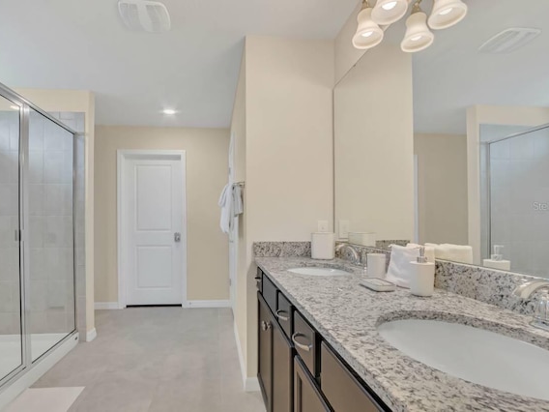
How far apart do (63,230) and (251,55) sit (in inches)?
92.5

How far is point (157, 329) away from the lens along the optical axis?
3.43 metres

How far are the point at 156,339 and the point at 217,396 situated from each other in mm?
1236

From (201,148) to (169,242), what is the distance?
1327mm

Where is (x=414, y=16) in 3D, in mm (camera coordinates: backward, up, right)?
(-1409, 812, 600)

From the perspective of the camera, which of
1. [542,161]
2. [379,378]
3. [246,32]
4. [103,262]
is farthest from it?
[103,262]

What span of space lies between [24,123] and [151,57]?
3.72ft

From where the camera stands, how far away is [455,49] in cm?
120

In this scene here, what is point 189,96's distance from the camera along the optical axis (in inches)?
128

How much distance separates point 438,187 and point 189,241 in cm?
349

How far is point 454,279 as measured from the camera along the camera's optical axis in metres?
1.16

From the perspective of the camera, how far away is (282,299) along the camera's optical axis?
1.41 meters

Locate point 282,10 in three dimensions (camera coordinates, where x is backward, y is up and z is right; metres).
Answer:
(-1.95, 1.17, 0.05)

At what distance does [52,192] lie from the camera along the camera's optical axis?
2.93 m

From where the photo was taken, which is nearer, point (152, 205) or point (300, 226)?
point (300, 226)

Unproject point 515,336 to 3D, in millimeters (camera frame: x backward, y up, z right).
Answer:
(-786, -311, 576)

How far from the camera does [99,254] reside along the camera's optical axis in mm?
4132

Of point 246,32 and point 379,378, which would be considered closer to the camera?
point 379,378

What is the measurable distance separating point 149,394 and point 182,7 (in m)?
2.45

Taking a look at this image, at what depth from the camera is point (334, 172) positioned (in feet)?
7.50

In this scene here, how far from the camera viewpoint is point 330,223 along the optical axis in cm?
231

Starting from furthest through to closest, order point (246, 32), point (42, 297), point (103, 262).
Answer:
point (103, 262) → point (42, 297) → point (246, 32)
